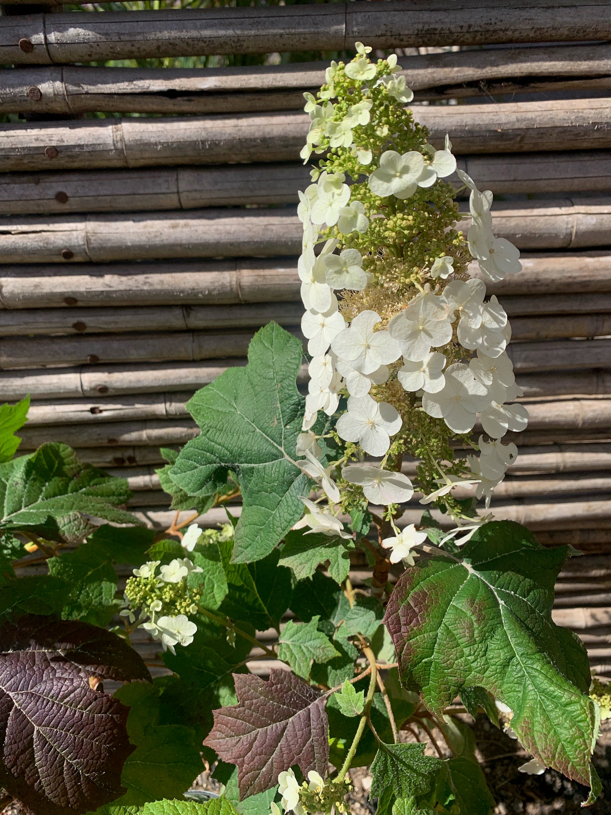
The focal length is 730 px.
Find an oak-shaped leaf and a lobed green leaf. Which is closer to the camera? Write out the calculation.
Oak-shaped leaf: at (499, 640), depth ≈ 34.0 cm
Lobed green leaf: at (251, 442), depth ≈ 43.1 cm
Depths: 34.0 < 43.1
Answer: oak-shaped leaf
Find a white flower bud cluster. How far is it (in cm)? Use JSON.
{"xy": [412, 324], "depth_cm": 30.6}
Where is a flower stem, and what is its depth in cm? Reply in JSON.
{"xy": [363, 715], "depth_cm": 37.3}
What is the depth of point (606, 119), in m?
0.48
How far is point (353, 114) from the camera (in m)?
0.31
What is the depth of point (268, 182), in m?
0.50
